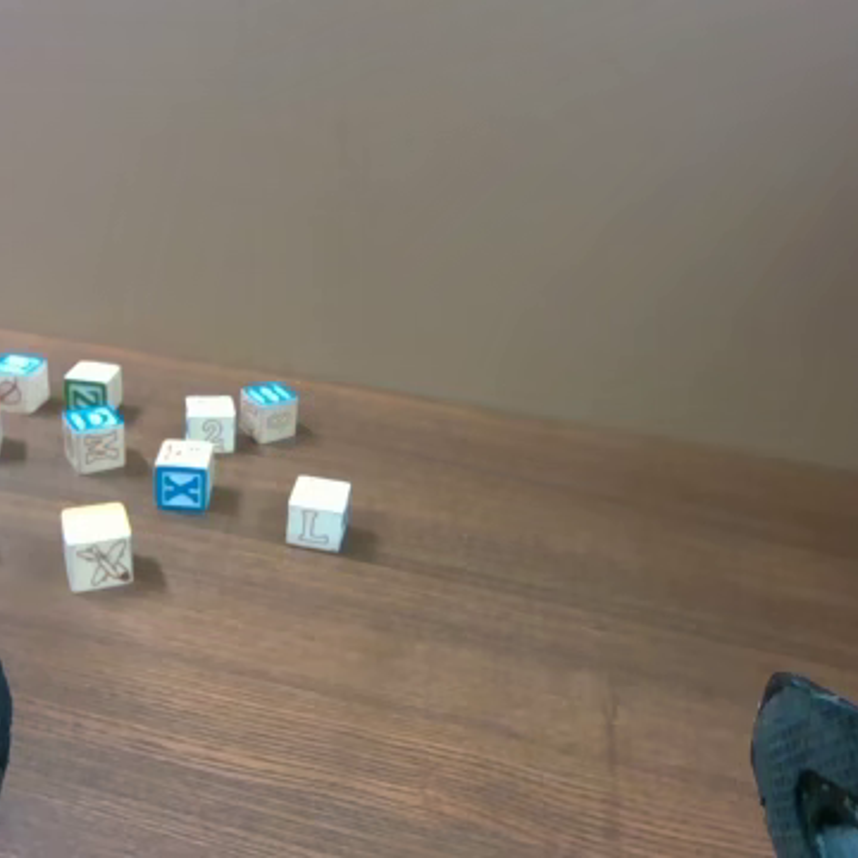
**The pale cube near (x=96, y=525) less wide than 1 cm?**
no

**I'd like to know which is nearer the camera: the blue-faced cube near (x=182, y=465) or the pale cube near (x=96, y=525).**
pale cube

